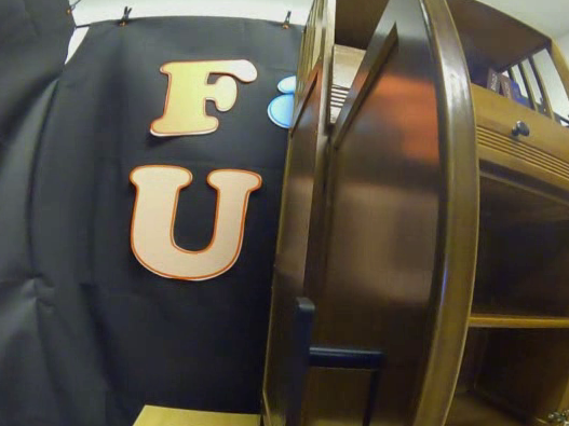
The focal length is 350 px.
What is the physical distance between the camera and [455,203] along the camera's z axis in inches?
4.08

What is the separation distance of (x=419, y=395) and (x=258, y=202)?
2.514 ft

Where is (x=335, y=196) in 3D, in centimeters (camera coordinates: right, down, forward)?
(5.0, -1.9, 33.9)

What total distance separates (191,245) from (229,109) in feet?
1.413

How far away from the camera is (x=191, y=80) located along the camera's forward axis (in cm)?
92.4

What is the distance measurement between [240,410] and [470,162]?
92.7 centimetres

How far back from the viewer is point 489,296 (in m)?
0.746

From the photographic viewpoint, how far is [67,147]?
31.28 inches

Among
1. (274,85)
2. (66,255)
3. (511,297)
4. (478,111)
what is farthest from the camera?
(274,85)

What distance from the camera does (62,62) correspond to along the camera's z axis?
30.78 inches

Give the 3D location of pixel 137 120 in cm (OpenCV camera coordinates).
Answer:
(-39.7, -31.1, 87.3)

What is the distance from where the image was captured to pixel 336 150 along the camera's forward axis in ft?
1.164

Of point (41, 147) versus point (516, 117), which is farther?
point (41, 147)

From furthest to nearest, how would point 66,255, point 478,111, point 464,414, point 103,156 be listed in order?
1. point 103,156
2. point 66,255
3. point 464,414
4. point 478,111

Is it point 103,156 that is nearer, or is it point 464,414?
point 464,414

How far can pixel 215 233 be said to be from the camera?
2.683ft

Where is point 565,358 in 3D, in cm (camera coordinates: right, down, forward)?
(54.9, 27.4, 44.3)

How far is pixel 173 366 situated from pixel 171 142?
66.5 centimetres

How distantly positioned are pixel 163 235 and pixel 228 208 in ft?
0.576

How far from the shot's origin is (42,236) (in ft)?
2.320

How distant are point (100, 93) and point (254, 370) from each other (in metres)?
1.008

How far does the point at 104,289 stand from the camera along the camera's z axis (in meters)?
0.793

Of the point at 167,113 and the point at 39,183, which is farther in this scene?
the point at 167,113
